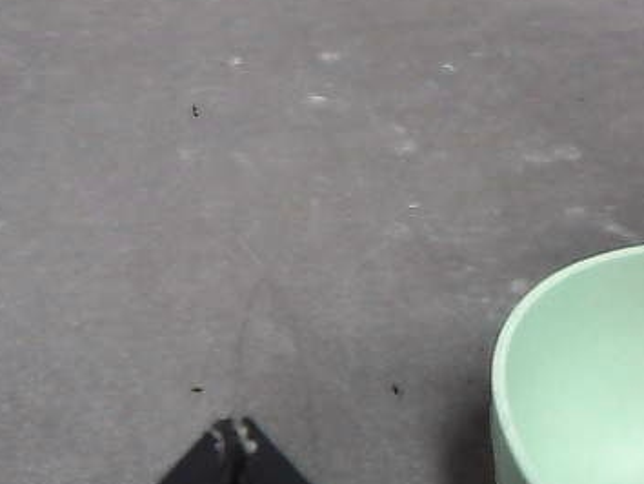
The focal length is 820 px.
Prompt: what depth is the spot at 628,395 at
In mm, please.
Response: Around 262 mm

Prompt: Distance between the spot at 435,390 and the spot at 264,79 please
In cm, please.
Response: Around 30.5 cm

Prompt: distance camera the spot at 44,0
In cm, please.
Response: Around 69.2 cm

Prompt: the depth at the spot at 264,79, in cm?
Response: Around 55.4 cm

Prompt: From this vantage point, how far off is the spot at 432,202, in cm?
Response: Around 42.4 cm

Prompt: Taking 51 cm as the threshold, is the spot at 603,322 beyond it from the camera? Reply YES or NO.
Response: NO

